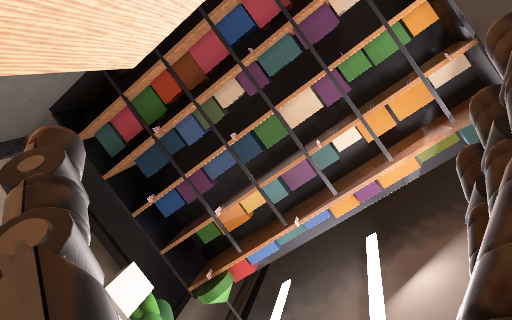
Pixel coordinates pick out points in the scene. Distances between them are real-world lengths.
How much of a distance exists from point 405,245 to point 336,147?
4.704 feet

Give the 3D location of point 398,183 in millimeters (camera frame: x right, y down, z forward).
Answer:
(1272, 210, 3481)

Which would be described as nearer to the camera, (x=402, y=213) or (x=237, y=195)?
(x=237, y=195)

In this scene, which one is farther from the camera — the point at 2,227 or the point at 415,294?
the point at 415,294

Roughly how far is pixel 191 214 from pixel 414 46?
8.629ft

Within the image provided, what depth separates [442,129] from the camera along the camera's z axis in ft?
9.513

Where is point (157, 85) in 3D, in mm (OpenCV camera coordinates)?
(-871, -659, 3449)

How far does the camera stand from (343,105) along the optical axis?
11.242ft

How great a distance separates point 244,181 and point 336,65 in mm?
1508

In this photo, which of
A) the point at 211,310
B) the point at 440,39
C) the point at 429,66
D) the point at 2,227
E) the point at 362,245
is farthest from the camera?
the point at 211,310

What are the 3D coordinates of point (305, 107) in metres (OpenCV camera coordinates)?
(0.405, -0.430, 3.194)

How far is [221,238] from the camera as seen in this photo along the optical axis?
4.068 metres

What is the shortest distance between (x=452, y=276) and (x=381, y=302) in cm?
58.1

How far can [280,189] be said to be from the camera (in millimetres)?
3389

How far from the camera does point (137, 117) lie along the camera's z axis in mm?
3358

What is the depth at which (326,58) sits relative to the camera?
3.362 metres

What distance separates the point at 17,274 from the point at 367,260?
162.67 inches

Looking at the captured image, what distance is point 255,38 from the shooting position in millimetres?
3466

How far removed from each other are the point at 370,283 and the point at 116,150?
266.1 cm

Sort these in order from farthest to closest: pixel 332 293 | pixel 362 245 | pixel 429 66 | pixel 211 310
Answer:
pixel 211 310
pixel 362 245
pixel 332 293
pixel 429 66

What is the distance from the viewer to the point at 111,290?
289.2 centimetres

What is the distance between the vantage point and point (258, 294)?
5.326 metres
